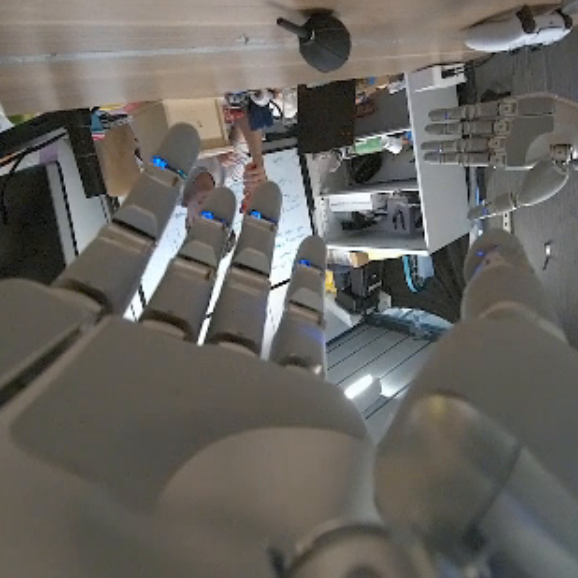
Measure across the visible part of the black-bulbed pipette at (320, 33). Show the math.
Physical size ≈ 5.2 cm
Endpoints: (299, 50), (339, 20)
Size in pixels = sqrt((339 - 299)^2 + (50 - 20)^2) = 50 px
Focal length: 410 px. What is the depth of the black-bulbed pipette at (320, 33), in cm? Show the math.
Depth = focal length * physical size / size in pixels = 410 * 5.2 / 50 = 42.6 cm
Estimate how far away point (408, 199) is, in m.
2.54
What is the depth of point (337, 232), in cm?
284.6
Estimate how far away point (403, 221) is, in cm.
259.7
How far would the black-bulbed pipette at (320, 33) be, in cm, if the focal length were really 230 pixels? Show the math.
Depth = focal length * physical size / size in pixels = 230 * 5.2 / 50 = 23.9 cm
